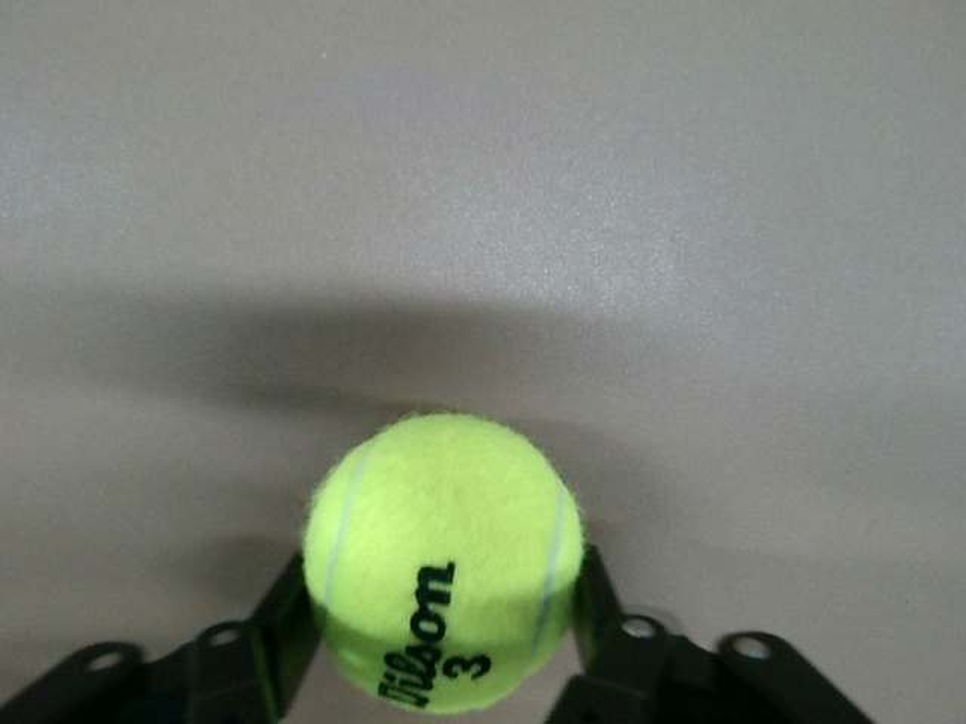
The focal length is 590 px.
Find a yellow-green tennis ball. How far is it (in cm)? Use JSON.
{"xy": [444, 542], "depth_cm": 12.1}
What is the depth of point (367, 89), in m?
0.150
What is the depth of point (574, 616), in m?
0.141
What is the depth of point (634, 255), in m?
0.156
